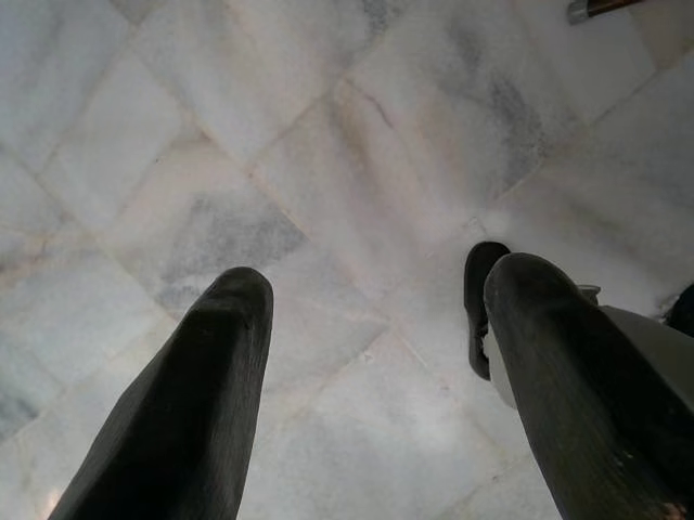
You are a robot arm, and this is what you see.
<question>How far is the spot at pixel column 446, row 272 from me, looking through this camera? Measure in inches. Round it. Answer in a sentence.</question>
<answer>Along the camera's viewing axis, the spot at pixel column 446, row 272 is 25 in out.</answer>
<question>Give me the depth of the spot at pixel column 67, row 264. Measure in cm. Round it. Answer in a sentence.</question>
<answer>The depth of the spot at pixel column 67, row 264 is 72 cm.</answer>
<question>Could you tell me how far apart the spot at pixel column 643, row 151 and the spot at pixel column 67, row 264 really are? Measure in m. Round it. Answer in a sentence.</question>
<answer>A string stretched from the spot at pixel column 643, row 151 to the spot at pixel column 67, row 264 would measure 0.86 m.</answer>
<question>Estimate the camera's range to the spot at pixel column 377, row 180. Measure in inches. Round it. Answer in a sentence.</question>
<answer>The spot at pixel column 377, row 180 sits 25 in from the camera.</answer>
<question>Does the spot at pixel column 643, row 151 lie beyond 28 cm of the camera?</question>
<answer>Yes</answer>
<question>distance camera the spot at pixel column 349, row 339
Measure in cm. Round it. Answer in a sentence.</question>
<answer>Along the camera's viewing axis, the spot at pixel column 349, row 339 is 67 cm out.</answer>
